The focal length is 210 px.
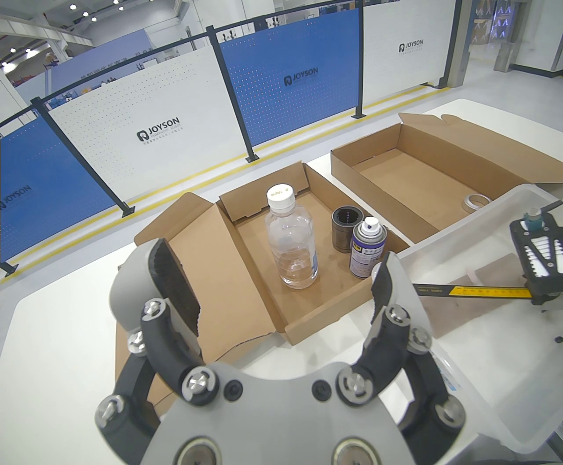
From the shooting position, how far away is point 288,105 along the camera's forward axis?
224.4cm

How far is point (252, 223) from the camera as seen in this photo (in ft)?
1.571

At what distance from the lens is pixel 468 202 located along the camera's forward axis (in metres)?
0.379

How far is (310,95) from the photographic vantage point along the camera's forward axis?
2.260 meters

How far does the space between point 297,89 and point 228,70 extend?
744mm

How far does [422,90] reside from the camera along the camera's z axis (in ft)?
9.020

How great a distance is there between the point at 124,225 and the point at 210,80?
164.3 centimetres

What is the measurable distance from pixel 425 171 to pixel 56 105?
2.582m

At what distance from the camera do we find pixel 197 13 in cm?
200.7

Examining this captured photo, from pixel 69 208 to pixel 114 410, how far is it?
2.897 meters

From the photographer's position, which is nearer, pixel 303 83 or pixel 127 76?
pixel 127 76

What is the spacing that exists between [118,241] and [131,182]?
0.637 metres

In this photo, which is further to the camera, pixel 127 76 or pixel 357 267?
pixel 127 76

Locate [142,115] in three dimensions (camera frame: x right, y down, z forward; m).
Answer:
(-1.199, -1.126, 1.799)

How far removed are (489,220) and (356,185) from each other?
0.231 m

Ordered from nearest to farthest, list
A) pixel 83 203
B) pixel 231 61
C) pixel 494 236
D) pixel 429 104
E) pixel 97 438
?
pixel 97 438 < pixel 494 236 < pixel 231 61 < pixel 83 203 < pixel 429 104

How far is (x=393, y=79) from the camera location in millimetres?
2498

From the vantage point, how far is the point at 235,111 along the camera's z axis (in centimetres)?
208.4

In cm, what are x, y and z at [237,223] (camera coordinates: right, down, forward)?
(-9.1, -4.1, 48.6)

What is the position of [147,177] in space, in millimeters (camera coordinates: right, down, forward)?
(-1374, -680, 2172)

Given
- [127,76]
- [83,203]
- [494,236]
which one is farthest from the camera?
[83,203]

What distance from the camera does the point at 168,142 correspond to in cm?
202.9
